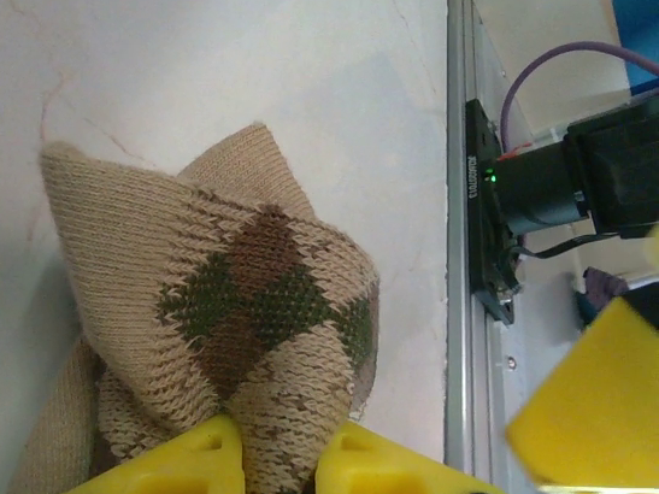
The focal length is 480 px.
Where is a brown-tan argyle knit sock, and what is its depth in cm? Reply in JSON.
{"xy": [227, 301], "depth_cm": 8.0}
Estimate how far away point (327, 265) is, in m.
0.083
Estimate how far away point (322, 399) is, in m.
0.075
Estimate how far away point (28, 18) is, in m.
0.108
